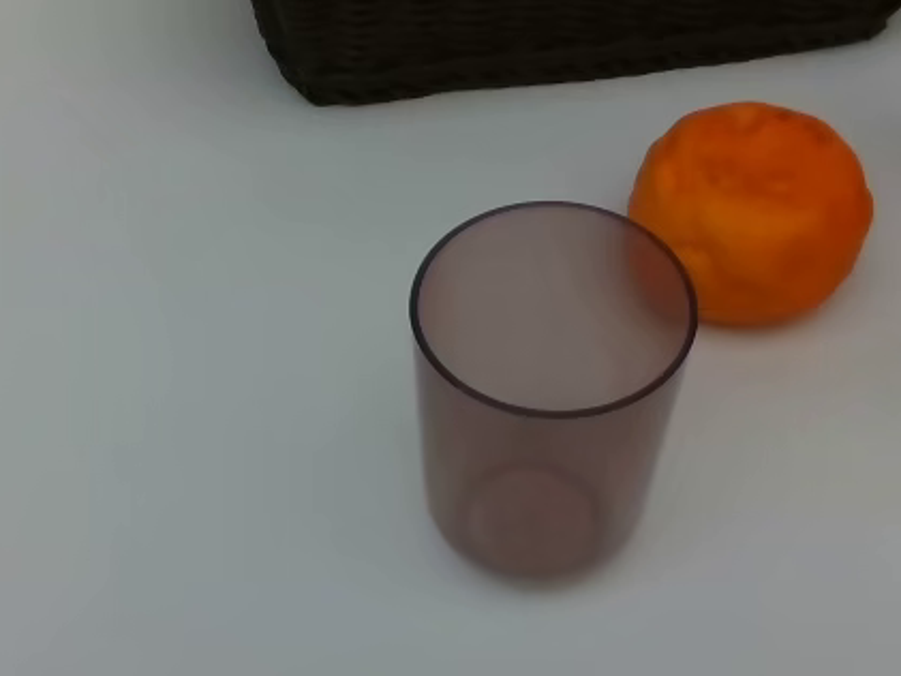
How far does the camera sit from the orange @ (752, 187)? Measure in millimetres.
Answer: Depth: 417 millimetres.
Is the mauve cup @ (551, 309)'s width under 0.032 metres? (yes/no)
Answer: no
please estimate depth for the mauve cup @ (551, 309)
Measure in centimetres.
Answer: Roughly 37.6 centimetres.
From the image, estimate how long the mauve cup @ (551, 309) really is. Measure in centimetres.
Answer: Maybe 10.9 centimetres.
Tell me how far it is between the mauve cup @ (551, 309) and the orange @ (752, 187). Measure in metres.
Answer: Around 0.092 metres.
